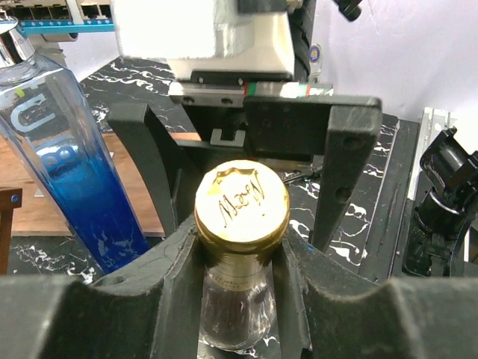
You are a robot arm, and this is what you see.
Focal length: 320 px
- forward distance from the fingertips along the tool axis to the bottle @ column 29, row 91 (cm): 10.6
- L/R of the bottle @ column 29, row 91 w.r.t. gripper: left
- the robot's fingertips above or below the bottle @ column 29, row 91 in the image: below
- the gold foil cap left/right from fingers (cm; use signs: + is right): 0.2
